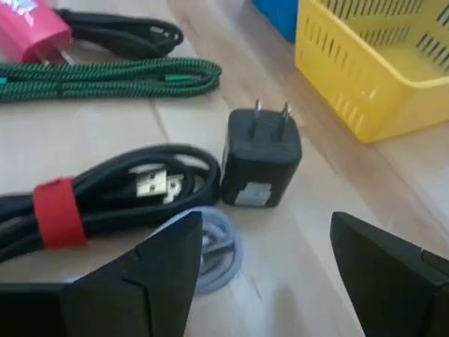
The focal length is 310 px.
Q: What's the approach distance from the fingertips to the black plug block?
A: Measured along the approach axis, the fingertips are short of the black plug block by 3 cm.
Q: Is the red strap left or right of the robot hand?
A: In this image, the red strap sits on the gripper's left.
